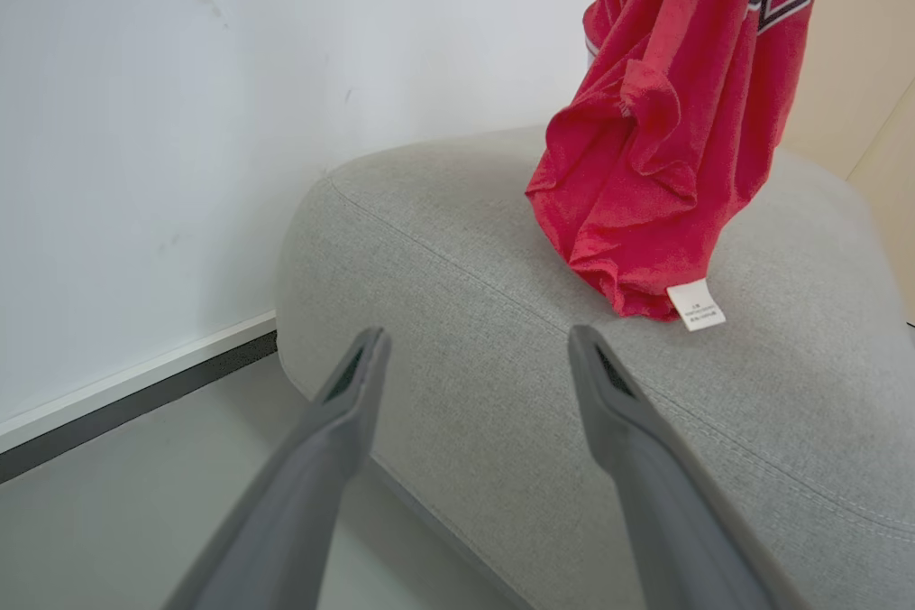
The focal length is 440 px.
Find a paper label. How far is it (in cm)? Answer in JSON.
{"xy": [690, 297], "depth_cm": 28.1}
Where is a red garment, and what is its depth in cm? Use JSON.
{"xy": [666, 133], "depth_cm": 24.5}
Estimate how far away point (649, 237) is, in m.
0.283
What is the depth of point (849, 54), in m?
1.139
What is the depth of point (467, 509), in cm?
36.1
